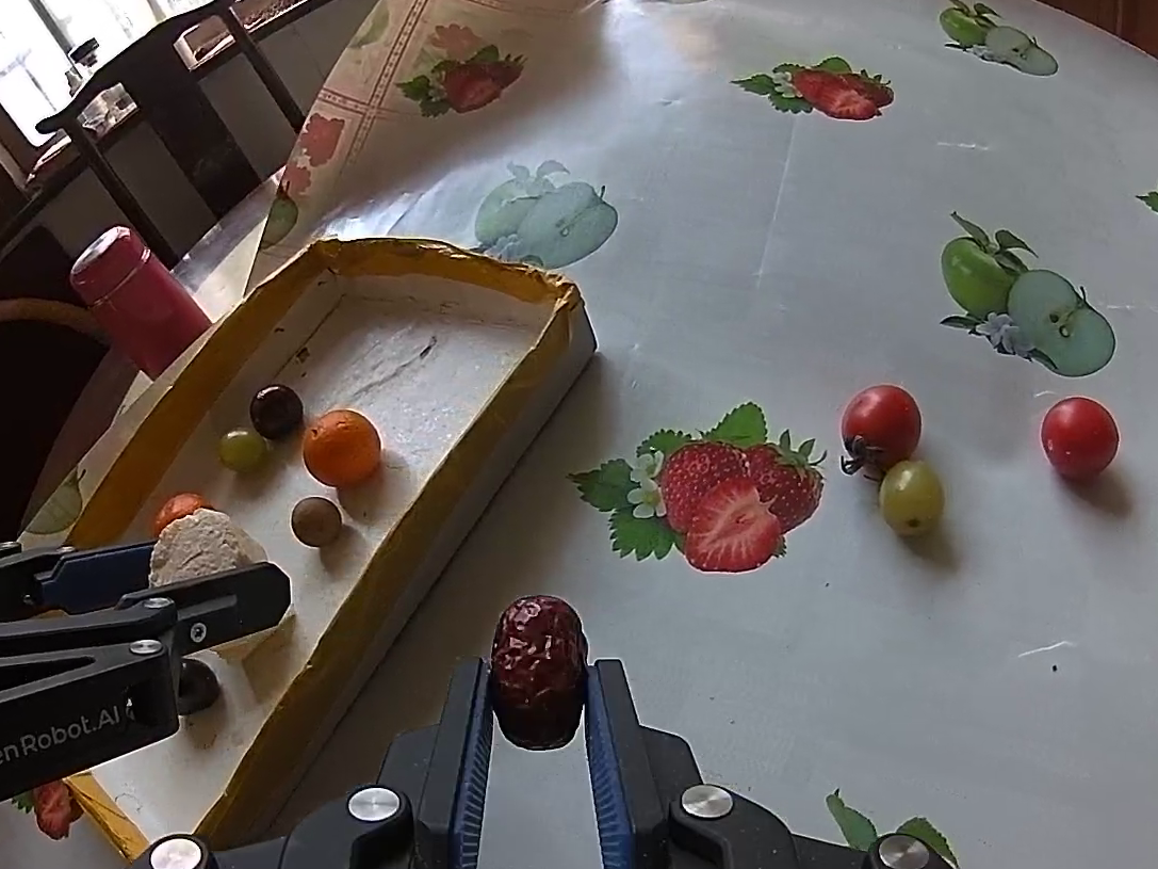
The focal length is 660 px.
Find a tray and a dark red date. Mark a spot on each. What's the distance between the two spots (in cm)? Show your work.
Tray: pixel (459, 351), depth ≈ 31.6 cm
Dark red date: pixel (536, 644), depth ≈ 12.2 cm
Difference across the image ≈ 11.1 cm
Depth difference = 31.6 - 12.2 = 19.4 cm
Straight-line distance = sqrt(difference across the image^2 + depth difference^2) = sqrt(11.1^2 + 19.4^2) = 22.4 cm
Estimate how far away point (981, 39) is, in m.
0.282
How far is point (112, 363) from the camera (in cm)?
55.6
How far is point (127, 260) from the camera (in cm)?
38.4
